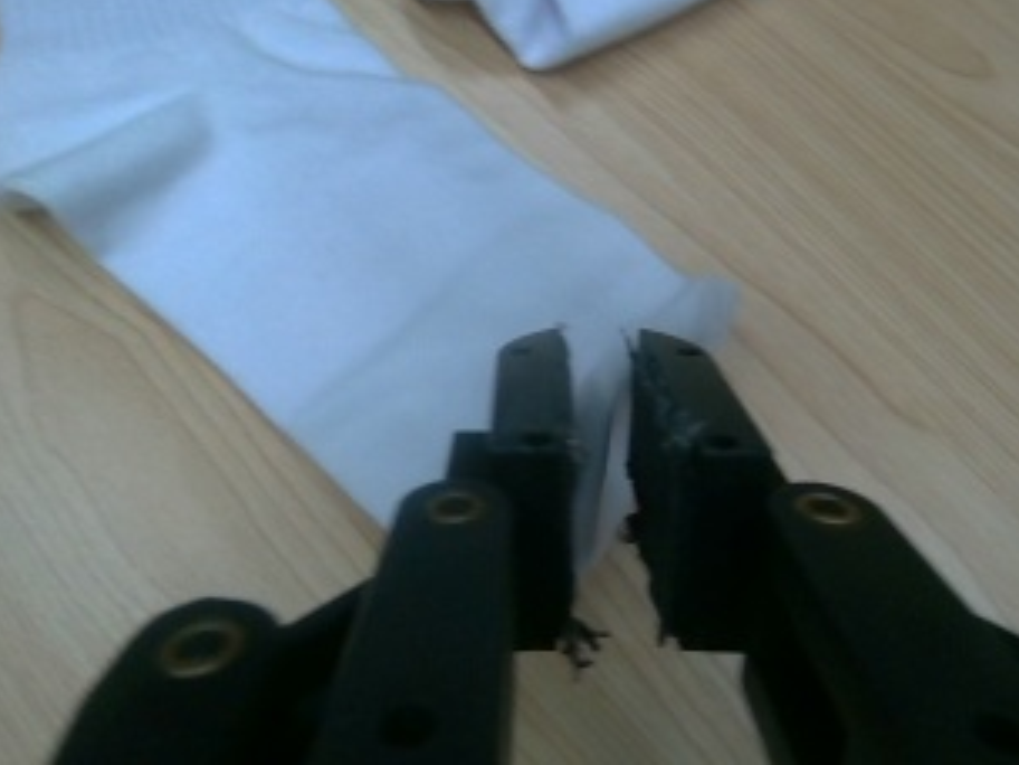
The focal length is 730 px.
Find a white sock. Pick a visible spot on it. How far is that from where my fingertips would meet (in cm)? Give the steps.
Where the fingertips would meet: pixel (582, 404), depth ~ 11.2 cm
White sock: pixel (276, 182), depth ~ 16.2 cm
Forward = object depth - fingertip depth = 16.2 - 11.2 = 5.0 cm
Right of the fingertips ~ -6.4 cm
Down from the fingertips ~ -4.6 cm
Distance = sqrt(forward**2 + right**2 + down**2) = sqrt(5.0**2 + (-6.4)**2 + (-4.6)**2) = 9.3 cm
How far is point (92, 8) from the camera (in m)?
0.172
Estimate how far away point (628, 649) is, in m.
0.140
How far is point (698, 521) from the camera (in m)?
0.076
